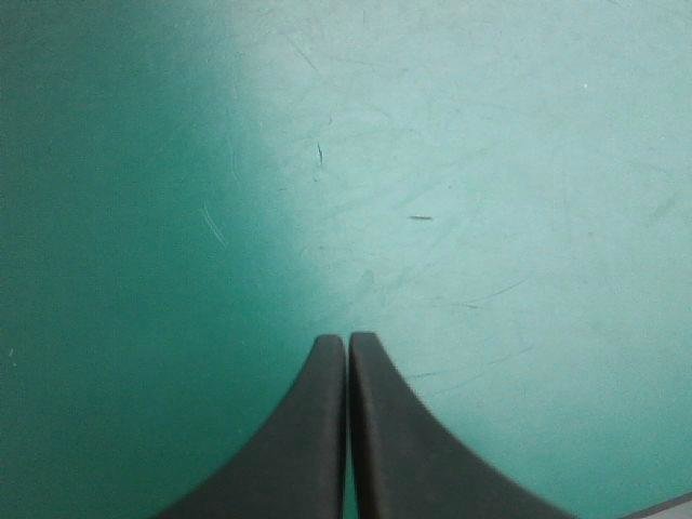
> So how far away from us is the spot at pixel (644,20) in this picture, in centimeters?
23.1 cm.
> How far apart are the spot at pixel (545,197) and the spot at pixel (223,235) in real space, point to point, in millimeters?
129 mm.
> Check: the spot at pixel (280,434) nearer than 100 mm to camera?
Yes.
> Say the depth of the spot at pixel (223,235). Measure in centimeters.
21.2 cm.
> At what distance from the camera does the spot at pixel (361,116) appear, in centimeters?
22.3 cm.
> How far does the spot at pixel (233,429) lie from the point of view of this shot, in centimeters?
19.6 cm.
